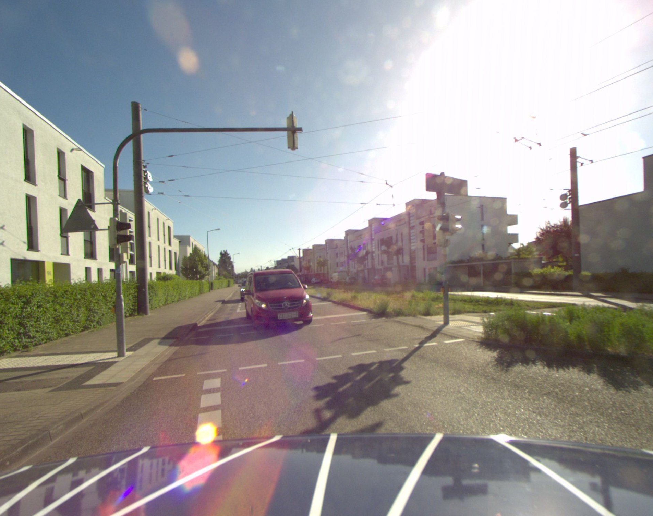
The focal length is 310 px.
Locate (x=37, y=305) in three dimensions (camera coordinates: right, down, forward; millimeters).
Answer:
(-7159, 1189, 7886)

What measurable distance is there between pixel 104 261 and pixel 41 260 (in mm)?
6182

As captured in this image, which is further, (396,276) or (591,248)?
(396,276)

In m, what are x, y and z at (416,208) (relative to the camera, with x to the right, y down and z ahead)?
(13.99, -7.48, 48.65)

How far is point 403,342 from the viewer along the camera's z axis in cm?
752

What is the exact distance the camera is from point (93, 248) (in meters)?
18.9

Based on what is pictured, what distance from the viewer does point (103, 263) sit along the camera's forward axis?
1987 centimetres

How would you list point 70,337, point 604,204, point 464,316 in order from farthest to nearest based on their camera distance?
point 604,204, point 464,316, point 70,337

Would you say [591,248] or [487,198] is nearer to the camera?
[591,248]

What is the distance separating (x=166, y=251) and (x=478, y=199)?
1635 inches

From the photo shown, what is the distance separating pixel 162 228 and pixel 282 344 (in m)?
31.5

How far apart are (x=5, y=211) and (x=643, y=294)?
3144 centimetres

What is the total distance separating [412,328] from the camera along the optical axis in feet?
30.2

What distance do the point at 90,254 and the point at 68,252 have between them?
9.01 feet

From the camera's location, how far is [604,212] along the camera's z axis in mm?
23283

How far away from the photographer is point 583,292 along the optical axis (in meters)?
20.5

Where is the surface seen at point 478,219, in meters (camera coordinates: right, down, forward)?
(21.93, -5.48, 44.84)

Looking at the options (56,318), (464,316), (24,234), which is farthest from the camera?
(24,234)

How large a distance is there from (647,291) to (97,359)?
26.0 metres

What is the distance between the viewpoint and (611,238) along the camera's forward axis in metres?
22.7

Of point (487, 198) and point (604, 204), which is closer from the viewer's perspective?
point (604, 204)

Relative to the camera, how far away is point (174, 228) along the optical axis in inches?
1569

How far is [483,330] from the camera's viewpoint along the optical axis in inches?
260
